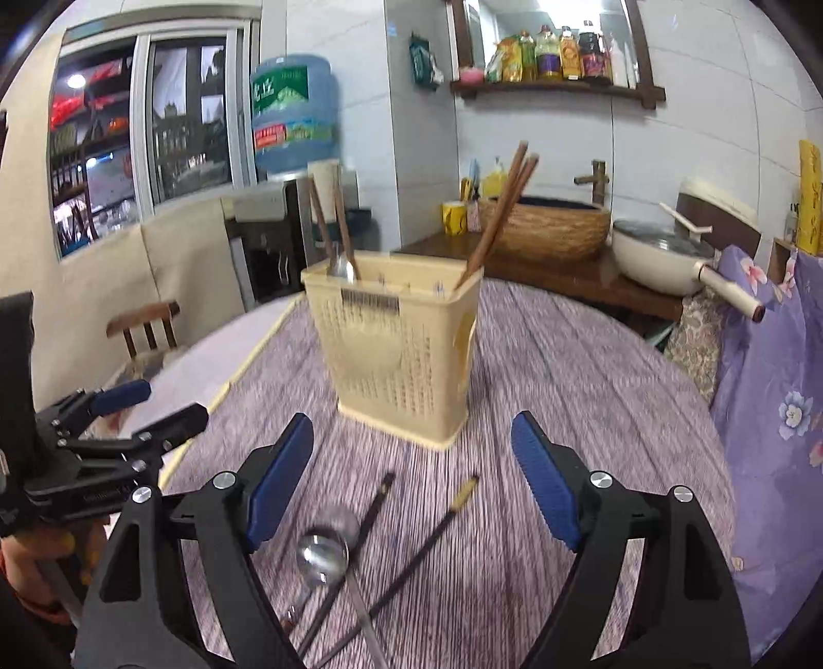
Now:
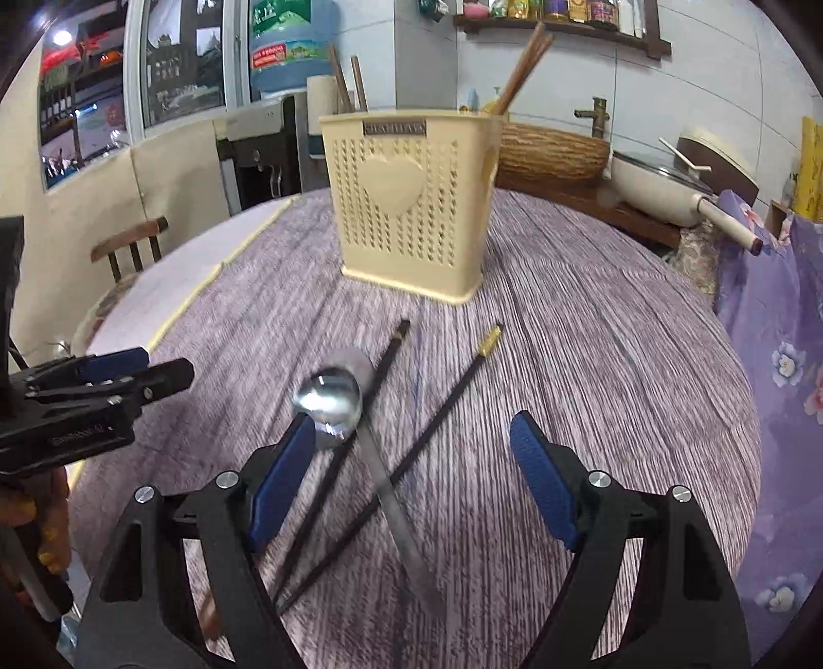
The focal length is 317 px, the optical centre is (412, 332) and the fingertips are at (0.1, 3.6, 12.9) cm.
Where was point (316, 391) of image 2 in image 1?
[312, 548]
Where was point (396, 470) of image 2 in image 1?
[376, 605]
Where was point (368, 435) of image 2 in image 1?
[353, 579]
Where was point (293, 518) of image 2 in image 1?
[298, 631]
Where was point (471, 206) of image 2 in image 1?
[446, 375]
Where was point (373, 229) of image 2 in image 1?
[361, 381]
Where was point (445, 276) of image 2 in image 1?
[428, 425]
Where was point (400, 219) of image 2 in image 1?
[384, 378]
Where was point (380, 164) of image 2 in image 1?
[360, 335]
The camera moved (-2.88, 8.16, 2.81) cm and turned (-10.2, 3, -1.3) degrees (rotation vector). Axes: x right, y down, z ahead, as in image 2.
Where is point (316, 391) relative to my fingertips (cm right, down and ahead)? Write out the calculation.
In image 1: (312, 548)
Lens distortion: too large to triangulate
Depth by eye ≈ 16.4 cm
Right of the camera ≈ -5.2 cm
Down from the camera ≈ 3.2 cm
Offset = (right, down, depth) − fingertips = (-5.2, 3.2, 16.4) − (0.1, 3.6, 12.9) = (-5.3, -0.4, 3.5) cm
Between the fingers? no
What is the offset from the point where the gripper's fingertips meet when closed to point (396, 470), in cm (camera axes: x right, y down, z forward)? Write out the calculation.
In image 1: (376, 605)
Lens distortion: too large to triangulate
Depth by eye ≈ 15.2 cm
Right of the camera ≈ -0.8 cm
Down from the camera ≈ 7.1 cm
Offset = (right, down, depth) − fingertips = (-0.8, 7.1, 15.2) − (0.1, 3.6, 12.9) = (-0.9, 3.5, 2.3) cm
Between the fingers? no
